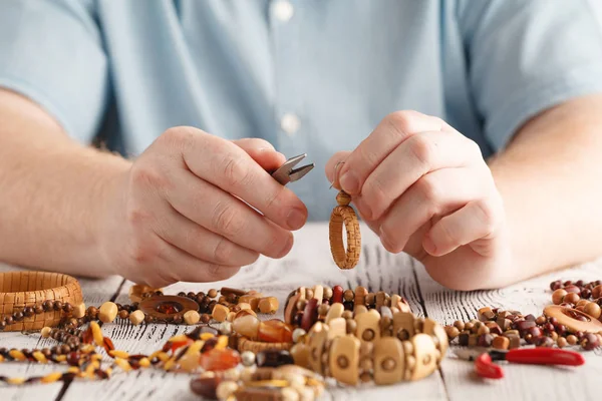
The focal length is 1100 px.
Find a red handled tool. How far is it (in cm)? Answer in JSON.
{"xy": [518, 357], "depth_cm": 60.9}
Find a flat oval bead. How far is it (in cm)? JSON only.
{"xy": [274, 358], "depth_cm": 59.9}
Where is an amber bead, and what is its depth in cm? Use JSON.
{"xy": [220, 359], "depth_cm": 59.8}
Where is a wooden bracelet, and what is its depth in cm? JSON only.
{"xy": [373, 348], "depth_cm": 57.9}
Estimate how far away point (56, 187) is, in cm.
84.1
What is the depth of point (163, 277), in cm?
76.3
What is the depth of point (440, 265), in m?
0.768
